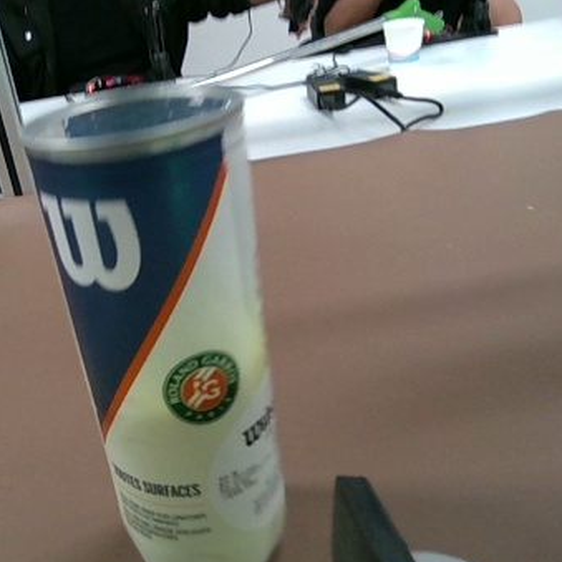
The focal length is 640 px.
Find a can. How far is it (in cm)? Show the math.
Pixel: (168, 411)
Edge pixels: (79, 353), (263, 329)
Apparent size = sqrt((263 - 79)**2 + (353 - 329)**2) = 186 px
True size ~ 6.7 cm
Depth = focal length * true size / apparent size = 640 * 6.7 / 186 = 23.1 cm
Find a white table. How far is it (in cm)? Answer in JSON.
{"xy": [513, 47], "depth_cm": 119.0}
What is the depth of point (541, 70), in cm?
101.5
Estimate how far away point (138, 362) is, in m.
0.219
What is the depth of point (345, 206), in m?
0.641
